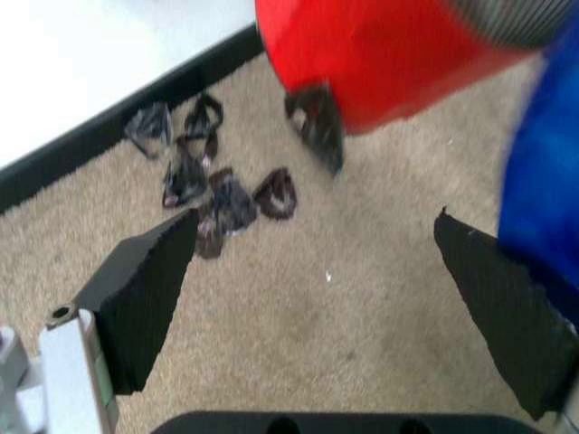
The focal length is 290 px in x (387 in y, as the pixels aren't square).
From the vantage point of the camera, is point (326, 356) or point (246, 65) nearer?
point (326, 356)

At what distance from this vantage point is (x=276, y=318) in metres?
0.382

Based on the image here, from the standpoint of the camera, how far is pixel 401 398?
364 mm

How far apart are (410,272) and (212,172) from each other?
0.312 metres

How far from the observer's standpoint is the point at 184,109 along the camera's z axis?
1.569ft

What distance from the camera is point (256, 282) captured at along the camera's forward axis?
1.299 ft

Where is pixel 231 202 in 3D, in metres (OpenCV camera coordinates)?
(-0.084, -0.016, 0.430)

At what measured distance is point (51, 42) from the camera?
0.324 metres

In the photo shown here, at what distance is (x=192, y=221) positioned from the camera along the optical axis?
120 mm

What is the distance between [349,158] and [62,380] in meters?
0.448

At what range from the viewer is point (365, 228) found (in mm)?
435

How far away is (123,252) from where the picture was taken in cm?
9.0

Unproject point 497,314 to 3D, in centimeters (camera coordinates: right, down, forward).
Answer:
(6.6, 2.3, 9.2)

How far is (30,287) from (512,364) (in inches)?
19.43

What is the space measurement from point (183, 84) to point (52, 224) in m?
0.238

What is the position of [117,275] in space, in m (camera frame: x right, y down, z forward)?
(-0.048, 0.012, 0.081)

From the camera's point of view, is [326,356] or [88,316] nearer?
[88,316]

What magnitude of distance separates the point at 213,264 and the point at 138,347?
32.4 cm

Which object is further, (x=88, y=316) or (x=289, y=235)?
(x=289, y=235)

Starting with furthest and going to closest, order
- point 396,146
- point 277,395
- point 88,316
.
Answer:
point 396,146, point 277,395, point 88,316

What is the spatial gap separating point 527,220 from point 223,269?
355 millimetres

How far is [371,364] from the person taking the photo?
373 mm

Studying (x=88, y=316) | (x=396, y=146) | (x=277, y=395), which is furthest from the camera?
(x=396, y=146)
